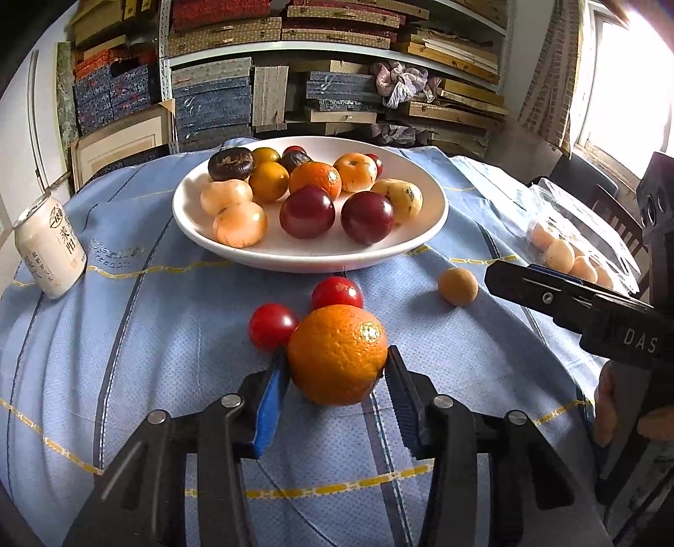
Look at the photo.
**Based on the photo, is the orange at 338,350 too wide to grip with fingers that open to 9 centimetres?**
No.

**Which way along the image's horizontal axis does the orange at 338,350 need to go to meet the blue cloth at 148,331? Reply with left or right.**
Left.

